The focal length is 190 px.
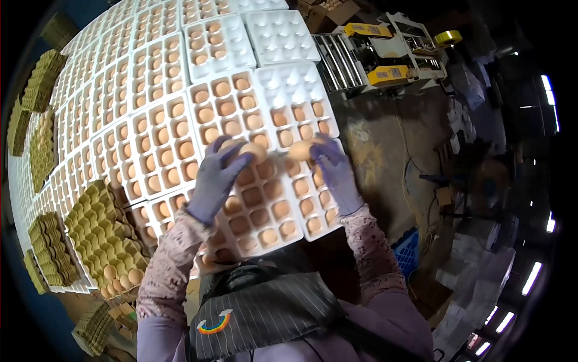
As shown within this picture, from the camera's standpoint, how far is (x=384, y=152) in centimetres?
154.6

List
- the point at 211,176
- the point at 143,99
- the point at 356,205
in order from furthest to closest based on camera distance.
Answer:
the point at 143,99 → the point at 356,205 → the point at 211,176

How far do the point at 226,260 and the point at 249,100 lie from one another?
432mm

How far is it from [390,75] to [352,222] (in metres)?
0.854

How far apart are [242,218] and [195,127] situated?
259 mm

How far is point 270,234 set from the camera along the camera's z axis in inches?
19.02

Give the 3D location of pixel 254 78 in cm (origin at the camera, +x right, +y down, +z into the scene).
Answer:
(-7.1, -26.3, 43.7)

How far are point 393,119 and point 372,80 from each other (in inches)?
43.08

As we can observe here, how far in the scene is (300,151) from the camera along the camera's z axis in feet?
1.110

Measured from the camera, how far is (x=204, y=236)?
0.873 ft

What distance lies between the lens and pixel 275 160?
0.477 m

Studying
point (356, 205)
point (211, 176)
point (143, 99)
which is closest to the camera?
point (211, 176)

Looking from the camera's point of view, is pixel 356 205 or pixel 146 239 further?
pixel 146 239

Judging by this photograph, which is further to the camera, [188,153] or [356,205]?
[188,153]

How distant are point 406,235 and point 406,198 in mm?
447

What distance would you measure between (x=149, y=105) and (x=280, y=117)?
365mm

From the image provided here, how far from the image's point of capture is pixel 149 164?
1.354 feet

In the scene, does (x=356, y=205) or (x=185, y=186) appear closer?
(x=356, y=205)

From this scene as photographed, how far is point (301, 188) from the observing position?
0.505 meters

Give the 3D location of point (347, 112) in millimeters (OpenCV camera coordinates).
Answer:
(562, -547, 1414)

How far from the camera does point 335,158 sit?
334 mm

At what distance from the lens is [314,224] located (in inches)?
20.38

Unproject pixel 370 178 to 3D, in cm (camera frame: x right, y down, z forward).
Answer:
(79.2, 0.5, 149.4)
